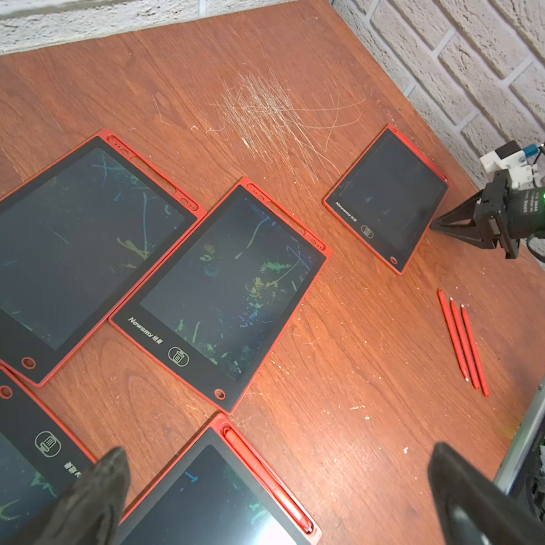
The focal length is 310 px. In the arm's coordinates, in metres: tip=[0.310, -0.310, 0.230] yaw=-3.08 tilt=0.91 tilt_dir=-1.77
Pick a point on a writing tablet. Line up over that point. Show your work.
Writing tablet: at (27, 277)
Spot straight below the gripper: (212, 429)
Gap right in the image: about -0.174 m
Gap up in the image: about 0.119 m
Image right, in the arm's axes = (cos(yaw), sin(yaw)) = (cos(-3.08), sin(-3.08)) = (-0.998, -0.062)
Image up, in the arm's axes = (-sin(yaw), cos(yaw)) = (0.062, -0.998)
Move = gap right * image right + gap up * image up = -0.174 * (-0.998, -0.062) + 0.119 * (0.062, -0.998) = (0.181, -0.108) m
New position = tip + move = (0.310, -0.310) + (0.181, -0.108) = (0.491, -0.418) m
Distance to move = sqrt(0.181^2 + (-0.108)^2) = 0.211 m
Lined up before moving (within 0.02 m)? 0.211 >= 0.02, so no
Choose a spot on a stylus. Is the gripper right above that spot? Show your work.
Stylus: at (230, 434)
Spot straight below the gripper: (212, 429)
Gap right in the image: about 0.017 m
Gap up in the image: about -0.005 m
Image right, in the arm's axes = (cos(yaw), sin(yaw)) = (cos(-3.08), sin(-3.08)) = (-0.998, -0.062)
Image up, in the arm's axes = (-sin(yaw), cos(yaw)) = (0.062, -0.998)
Move = gap right * image right + gap up * image up = 0.017 * (-0.998, -0.062) + (-0.005) * (0.062, -0.998) = (-0.017, 0.004) m
New position = tip + move = (0.310, -0.310) + (-0.017, 0.004) = (0.293, -0.306) m
Distance to move = sqrt((-0.017)^2 + 0.004^2) = 0.017 m
Lined up (within 0.02 m)? 0.017 < 0.02, so yes
